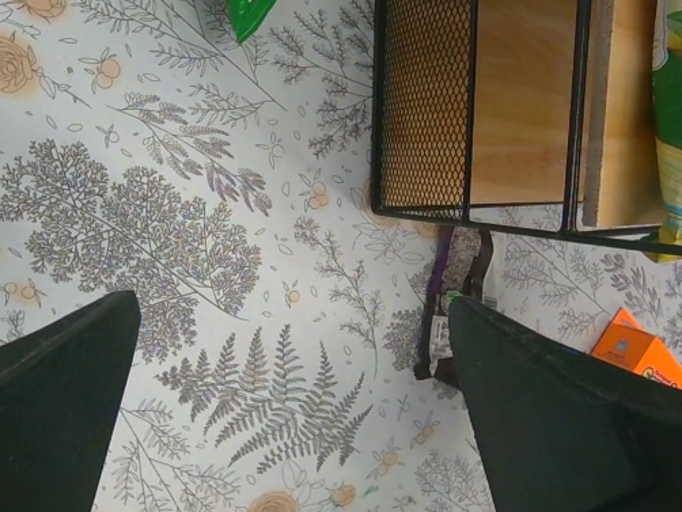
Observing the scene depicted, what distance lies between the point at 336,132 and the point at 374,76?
0.04m

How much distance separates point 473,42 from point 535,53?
14.7 cm

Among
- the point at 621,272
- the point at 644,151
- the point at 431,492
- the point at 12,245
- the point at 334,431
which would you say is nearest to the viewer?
the point at 644,151

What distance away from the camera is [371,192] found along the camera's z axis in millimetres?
361

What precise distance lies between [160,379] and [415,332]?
0.18 meters

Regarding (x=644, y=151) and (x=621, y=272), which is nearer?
(x=644, y=151)

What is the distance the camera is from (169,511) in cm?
33.7

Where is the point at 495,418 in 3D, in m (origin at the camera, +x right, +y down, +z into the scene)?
(0.034, 0.036, 0.120)

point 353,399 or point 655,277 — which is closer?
point 353,399

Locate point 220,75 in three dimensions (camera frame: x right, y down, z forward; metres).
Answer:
(-0.070, -0.105, 0.304)

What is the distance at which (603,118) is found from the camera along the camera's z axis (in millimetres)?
213

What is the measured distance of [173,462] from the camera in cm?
33.3

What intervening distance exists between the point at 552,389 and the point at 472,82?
0.680 feet

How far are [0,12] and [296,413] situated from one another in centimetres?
29.4

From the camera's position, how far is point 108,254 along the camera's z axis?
29.3cm

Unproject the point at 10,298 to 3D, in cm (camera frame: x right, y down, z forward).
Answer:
(-17.9, 2.3, 27.4)

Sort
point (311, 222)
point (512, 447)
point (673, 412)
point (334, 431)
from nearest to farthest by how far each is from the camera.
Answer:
point (673, 412)
point (512, 447)
point (311, 222)
point (334, 431)

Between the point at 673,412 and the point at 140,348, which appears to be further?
the point at 140,348

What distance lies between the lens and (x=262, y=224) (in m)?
0.33

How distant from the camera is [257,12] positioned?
0.27 meters

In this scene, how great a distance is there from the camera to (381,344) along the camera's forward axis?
388 mm

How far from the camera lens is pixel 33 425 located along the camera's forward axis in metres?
0.09

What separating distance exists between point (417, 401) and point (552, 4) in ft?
1.00
